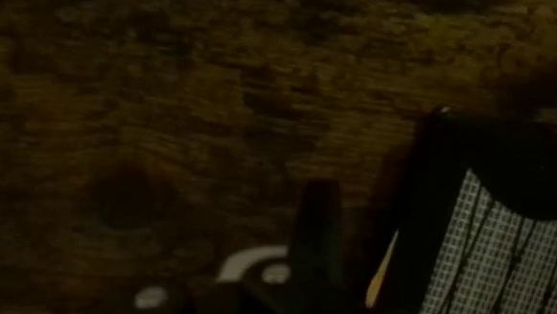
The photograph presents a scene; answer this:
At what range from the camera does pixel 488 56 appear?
0.254 metres

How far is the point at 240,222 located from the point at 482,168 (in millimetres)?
95

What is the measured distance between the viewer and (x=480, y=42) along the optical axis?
0.252m

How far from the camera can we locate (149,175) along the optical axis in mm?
274

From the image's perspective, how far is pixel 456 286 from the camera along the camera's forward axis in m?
0.251

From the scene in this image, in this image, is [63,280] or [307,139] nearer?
[307,139]

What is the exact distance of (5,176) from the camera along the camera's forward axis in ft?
0.911

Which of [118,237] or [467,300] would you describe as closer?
[467,300]

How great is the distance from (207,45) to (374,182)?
8.0cm

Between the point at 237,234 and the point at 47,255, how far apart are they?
71 mm

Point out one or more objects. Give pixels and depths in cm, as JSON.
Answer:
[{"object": "wallet", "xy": [518, 262], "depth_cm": 24.8}]

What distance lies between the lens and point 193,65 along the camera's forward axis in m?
0.263

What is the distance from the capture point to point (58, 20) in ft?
0.859

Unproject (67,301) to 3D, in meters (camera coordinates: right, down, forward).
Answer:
(-0.079, 0.055, 0.289)

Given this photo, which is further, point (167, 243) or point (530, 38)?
point (167, 243)

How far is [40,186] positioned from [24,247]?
2.5 cm

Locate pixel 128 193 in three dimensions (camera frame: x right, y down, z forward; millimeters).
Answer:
(-54, 13, 276)

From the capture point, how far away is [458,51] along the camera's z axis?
25.4 cm
